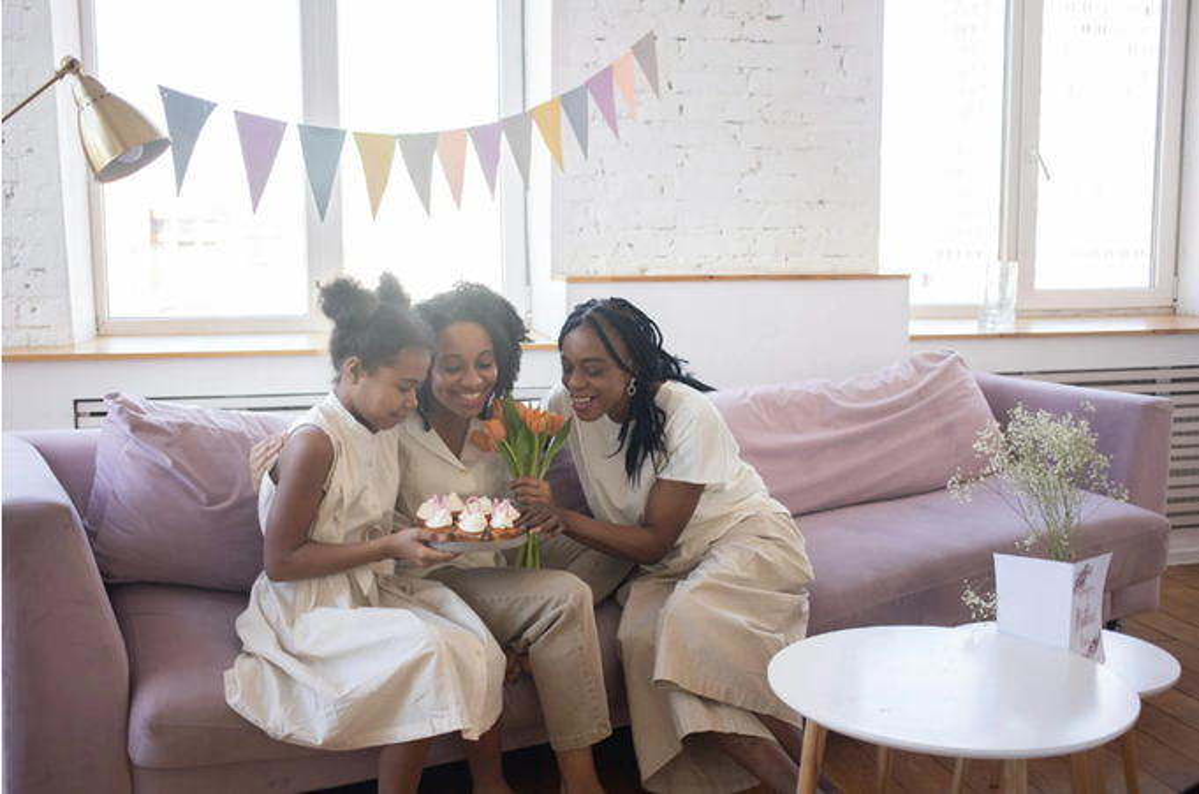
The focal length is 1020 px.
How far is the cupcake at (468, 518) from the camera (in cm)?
170.9
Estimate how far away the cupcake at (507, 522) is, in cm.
173.2
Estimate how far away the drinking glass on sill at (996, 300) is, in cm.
358.6
